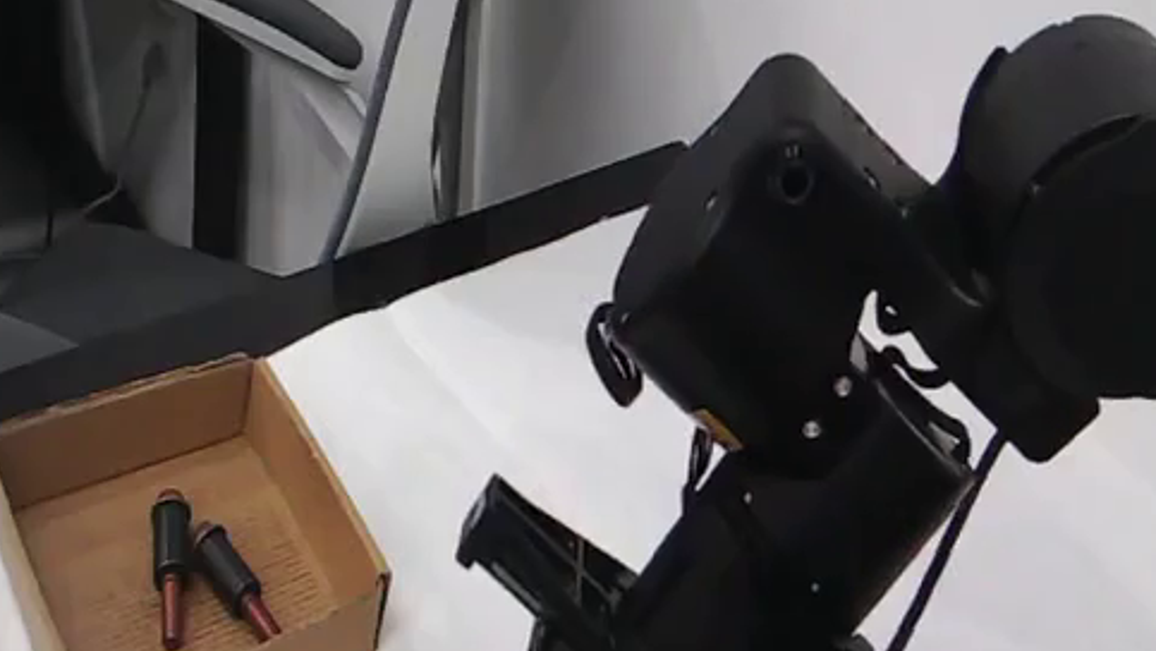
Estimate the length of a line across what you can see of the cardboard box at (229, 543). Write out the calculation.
True size ≈ 12.9 cm
Endpoints: (24, 614), (350, 502)
Apparent size = √((350 - 24)² + (614 - 502)²) = 345 px
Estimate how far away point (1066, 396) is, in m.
0.247
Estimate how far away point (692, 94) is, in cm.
76.6
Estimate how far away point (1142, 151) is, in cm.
22.0
